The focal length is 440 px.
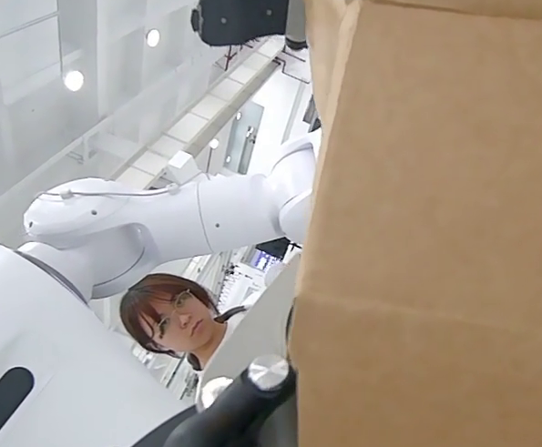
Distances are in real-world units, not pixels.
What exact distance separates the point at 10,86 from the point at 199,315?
14.769ft

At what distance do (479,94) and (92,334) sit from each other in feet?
1.358

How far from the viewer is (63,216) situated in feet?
1.697

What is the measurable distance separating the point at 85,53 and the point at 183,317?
194.54 inches

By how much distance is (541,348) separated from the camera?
0.050 metres

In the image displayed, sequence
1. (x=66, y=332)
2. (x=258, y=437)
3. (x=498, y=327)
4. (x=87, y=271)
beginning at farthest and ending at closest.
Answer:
(x=87, y=271) → (x=66, y=332) → (x=258, y=437) → (x=498, y=327)

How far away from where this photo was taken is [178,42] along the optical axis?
20.937ft

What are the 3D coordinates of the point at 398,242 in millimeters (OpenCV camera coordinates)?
(17, 3, 60)

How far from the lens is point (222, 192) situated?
1.810 ft

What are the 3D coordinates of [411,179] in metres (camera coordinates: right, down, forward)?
(0.021, -0.007, 0.066)

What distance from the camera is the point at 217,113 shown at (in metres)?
6.705

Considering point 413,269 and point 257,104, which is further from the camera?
point 257,104

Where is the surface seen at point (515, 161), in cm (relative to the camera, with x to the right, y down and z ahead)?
(3.8, -1.0, 6.5)

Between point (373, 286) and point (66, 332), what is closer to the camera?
point (373, 286)

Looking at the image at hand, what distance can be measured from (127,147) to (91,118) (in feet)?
2.105

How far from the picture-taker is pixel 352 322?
5.6cm

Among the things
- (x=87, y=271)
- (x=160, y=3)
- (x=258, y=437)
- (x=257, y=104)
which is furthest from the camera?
(x=257, y=104)

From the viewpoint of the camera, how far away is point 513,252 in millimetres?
57

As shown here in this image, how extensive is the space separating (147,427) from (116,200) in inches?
10.42

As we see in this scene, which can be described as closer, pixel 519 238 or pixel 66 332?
pixel 519 238

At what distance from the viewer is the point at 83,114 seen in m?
5.414

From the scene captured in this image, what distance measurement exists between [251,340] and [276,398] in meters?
0.019

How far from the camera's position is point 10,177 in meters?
4.846
